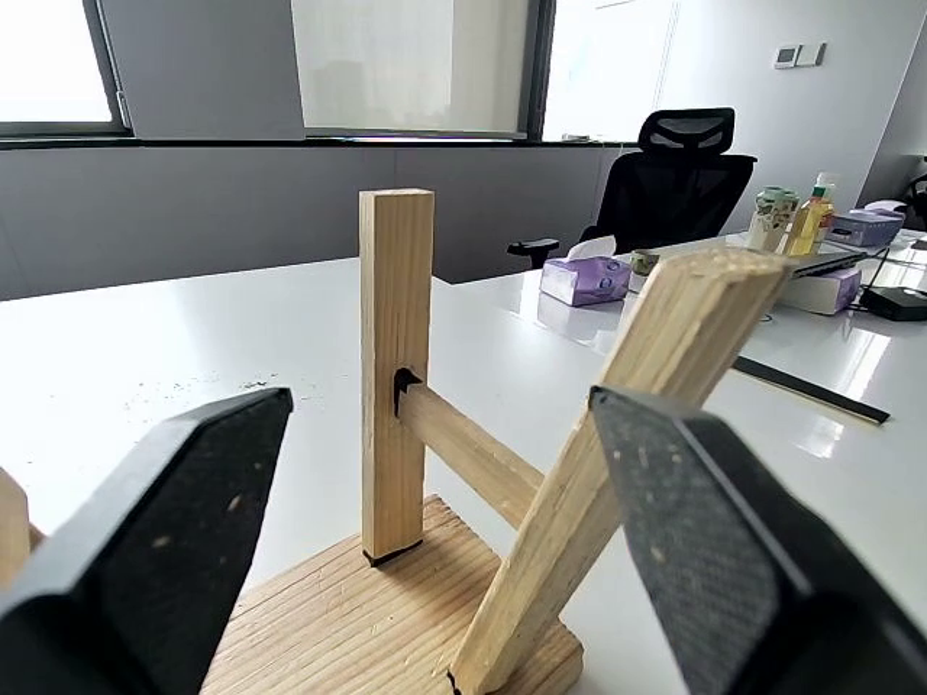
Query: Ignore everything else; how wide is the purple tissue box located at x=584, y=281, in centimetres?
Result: 7.2 cm.
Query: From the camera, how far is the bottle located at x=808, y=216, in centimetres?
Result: 92.5 cm.
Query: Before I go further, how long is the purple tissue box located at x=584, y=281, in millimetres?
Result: 146 mm.
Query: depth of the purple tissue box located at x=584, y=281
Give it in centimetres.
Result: 72.0 cm.
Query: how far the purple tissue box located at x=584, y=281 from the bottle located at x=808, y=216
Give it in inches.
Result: 23.6 in.
